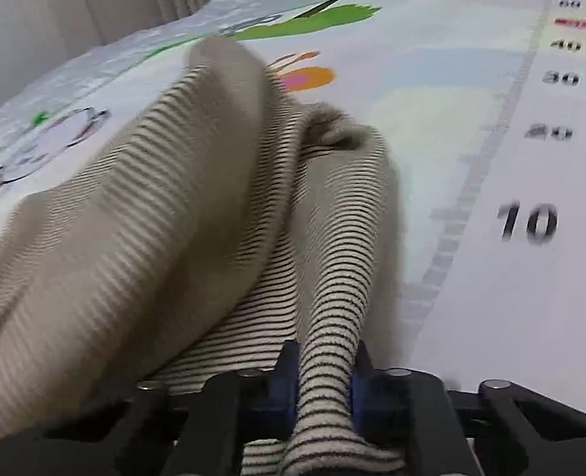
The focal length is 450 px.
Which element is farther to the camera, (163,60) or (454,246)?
(163,60)

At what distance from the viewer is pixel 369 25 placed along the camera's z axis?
0.525 metres

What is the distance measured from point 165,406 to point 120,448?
0.75 inches

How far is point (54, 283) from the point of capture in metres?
0.138

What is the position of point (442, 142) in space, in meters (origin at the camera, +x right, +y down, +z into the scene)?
(0.091, -0.059, 0.262)

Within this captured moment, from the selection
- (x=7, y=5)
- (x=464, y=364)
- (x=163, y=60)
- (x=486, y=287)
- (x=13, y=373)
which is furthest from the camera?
(x=7, y=5)

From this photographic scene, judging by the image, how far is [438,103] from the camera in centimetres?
30.4

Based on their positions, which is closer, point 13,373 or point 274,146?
point 13,373

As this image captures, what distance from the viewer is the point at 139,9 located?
208.1 cm

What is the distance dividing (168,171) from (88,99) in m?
0.639

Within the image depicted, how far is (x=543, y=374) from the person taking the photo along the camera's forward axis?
0.437ft

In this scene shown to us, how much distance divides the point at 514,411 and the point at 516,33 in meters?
0.443

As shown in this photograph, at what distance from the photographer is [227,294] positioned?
6.48 inches

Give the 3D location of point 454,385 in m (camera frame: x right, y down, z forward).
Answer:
(0.054, 0.050, 0.140)

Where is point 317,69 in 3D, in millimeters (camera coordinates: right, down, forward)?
(22, -164, 417)

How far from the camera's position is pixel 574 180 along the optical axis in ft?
0.660

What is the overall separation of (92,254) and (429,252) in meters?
0.137

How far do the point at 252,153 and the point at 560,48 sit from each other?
0.335 m

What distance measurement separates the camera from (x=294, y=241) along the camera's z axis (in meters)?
0.183

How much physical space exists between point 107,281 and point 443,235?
0.471 feet

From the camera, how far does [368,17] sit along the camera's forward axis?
0.564 meters

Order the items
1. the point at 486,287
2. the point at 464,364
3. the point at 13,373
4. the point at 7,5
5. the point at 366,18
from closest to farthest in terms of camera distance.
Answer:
1. the point at 13,373
2. the point at 464,364
3. the point at 486,287
4. the point at 366,18
5. the point at 7,5
